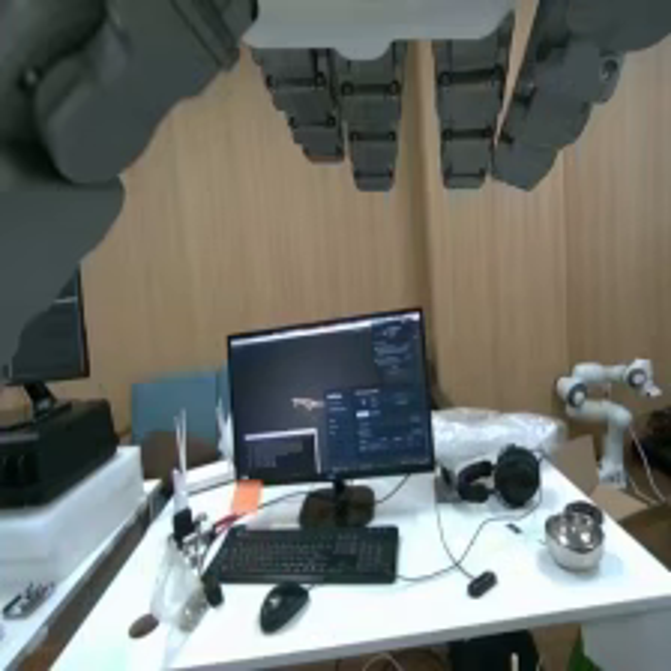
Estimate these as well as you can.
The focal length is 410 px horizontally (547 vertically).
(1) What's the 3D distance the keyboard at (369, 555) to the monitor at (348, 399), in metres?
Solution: Around 0.305 m.
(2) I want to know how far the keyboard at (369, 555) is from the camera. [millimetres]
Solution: Roughly 936 mm from the viewpoint.
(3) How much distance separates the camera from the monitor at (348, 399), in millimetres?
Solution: The depth is 1109 mm.
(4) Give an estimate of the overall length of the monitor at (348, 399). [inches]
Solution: About 21.0 in, I think.
